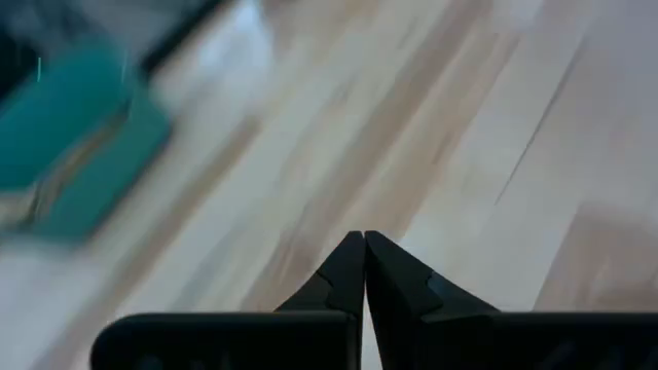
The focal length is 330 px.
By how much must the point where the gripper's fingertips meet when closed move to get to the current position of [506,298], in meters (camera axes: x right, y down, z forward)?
(0.095, 0.047, 0.089)

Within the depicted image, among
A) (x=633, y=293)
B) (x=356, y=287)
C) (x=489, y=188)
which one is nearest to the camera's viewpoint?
(x=356, y=287)

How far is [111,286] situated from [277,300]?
164 mm

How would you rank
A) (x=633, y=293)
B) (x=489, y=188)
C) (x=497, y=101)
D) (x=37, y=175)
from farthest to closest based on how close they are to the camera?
(x=37, y=175) > (x=497, y=101) > (x=489, y=188) > (x=633, y=293)

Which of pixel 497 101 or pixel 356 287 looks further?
pixel 497 101

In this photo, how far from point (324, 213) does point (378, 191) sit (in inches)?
1.81

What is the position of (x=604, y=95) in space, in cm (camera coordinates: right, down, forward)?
(19.8, -6.8, 24.0)

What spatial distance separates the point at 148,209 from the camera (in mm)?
323

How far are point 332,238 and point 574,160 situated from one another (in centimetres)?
17.6

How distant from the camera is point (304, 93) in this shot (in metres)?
0.33

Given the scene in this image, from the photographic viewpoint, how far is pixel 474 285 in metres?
0.21

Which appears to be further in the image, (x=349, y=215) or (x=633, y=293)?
(x=349, y=215)

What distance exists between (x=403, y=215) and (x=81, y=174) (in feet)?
0.94

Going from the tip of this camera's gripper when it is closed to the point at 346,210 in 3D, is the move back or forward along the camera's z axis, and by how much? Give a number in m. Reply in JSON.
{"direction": "forward", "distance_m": 0.149}

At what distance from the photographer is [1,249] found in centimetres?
36.0

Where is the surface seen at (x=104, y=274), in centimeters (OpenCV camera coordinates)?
(-20.8, 7.9, 30.1)

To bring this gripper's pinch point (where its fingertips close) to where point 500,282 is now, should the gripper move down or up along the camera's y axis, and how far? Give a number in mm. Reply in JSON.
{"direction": "down", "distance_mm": 39}

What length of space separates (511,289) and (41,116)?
19.16 inches

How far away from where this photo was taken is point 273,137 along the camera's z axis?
31.8 centimetres

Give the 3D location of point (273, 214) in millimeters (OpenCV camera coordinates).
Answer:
(-48, 22, 277)

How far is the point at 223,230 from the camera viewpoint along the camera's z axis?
28.4 cm

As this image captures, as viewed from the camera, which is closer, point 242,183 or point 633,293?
point 633,293

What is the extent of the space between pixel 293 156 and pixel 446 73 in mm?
154

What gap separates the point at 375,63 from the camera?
0.32 metres

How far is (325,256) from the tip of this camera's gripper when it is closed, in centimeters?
14.1

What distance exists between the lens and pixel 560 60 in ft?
0.87

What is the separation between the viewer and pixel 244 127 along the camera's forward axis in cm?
33.7
